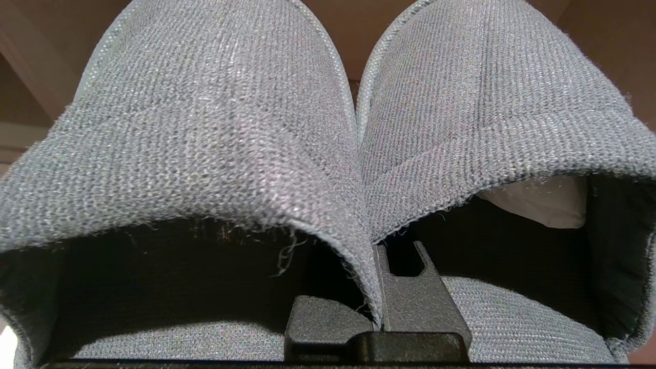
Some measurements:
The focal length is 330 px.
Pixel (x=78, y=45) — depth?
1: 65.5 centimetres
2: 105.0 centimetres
1
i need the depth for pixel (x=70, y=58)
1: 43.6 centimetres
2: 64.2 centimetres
2
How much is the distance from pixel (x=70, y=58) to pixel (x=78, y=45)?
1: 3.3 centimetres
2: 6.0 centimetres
1
